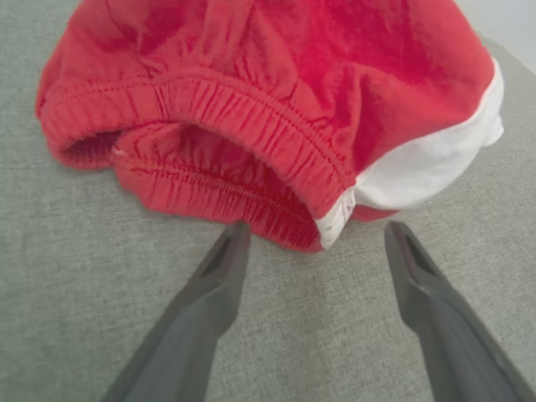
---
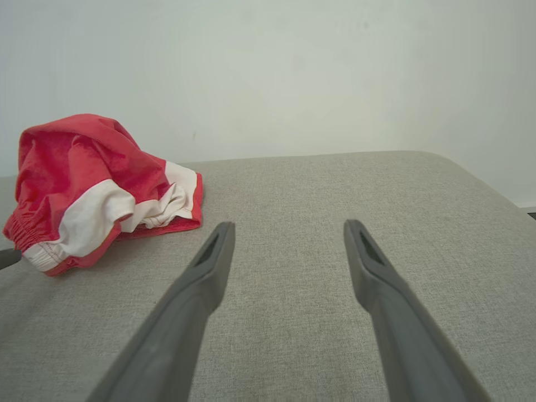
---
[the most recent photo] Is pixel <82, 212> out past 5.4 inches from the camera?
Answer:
yes
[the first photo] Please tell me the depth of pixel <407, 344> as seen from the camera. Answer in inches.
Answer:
About 5.5 inches.
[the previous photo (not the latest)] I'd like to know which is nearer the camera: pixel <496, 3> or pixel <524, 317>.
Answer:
It's pixel <524, 317>.
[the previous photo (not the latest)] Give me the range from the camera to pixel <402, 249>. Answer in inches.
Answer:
Approximately 3.5 inches.
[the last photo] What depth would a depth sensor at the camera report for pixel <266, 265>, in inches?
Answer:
10.1 inches.
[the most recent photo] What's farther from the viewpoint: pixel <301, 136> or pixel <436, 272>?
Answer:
I think pixel <301, 136>.
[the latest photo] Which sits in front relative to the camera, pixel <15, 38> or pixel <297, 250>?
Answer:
Closer: pixel <297, 250>
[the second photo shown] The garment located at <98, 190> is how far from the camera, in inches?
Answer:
Roughly 9.1 inches from the viewpoint.
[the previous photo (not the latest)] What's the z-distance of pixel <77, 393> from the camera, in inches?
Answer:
I'd estimate 4.0 inches.
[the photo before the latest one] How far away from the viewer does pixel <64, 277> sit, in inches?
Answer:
4.6 inches, roughly.
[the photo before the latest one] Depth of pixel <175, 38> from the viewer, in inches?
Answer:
The depth is 4.8 inches.
